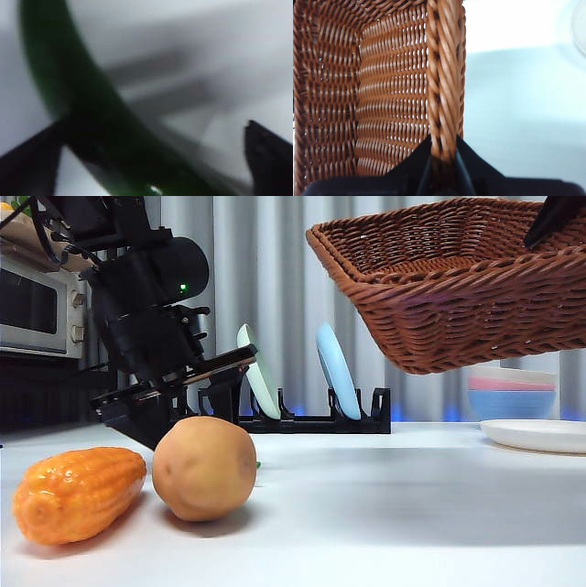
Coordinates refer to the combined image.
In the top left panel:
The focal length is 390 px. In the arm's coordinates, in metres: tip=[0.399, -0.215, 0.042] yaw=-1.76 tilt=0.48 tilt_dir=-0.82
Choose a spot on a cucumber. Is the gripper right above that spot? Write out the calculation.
Cucumber: pixel (103, 116)
Going straight down, the gripper lands at: (153, 135)
Offset right in the image ≈ -0.019 m
Offset up in the image ≈ 0.009 m
Image right, in the arm's axes = (cos(yaw), sin(yaw)) = (cos(-1.76), sin(-1.76)) = (-0.188, -0.982)
Image up, in the arm's axes = (-sin(yaw), cos(yaw)) = (0.982, -0.188)
Move = offset right * image right + offset up * image up = -0.019 * (-0.188, -0.982) + 0.009 * (0.982, -0.188) = (0.012, 0.017) m
New position = tip + move = (0.399, -0.215) + (0.012, 0.017) = (0.411, -0.198) m
Length of the move = sqrt(0.012^2 + 0.017^2) = 0.021 m
Lined up (within 0.02 m)? 0.021 >= 0.02, so no
